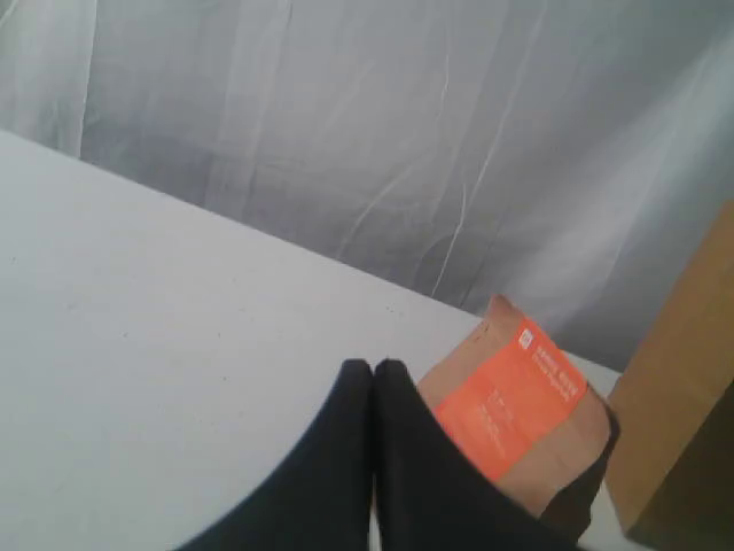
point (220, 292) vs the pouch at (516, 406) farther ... Point (220, 292).
